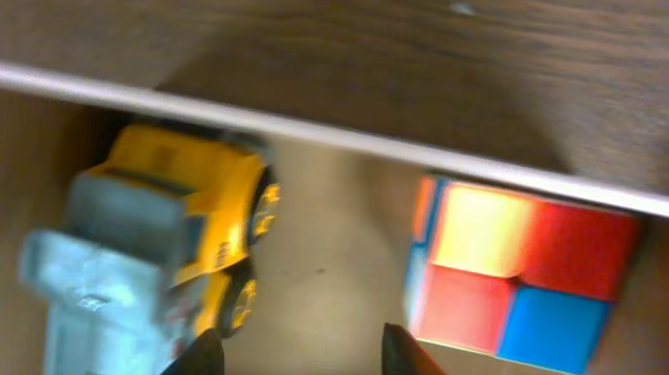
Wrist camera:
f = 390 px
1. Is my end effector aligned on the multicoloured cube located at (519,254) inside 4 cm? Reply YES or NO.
NO
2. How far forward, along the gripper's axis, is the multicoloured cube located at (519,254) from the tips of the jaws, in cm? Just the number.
2.5
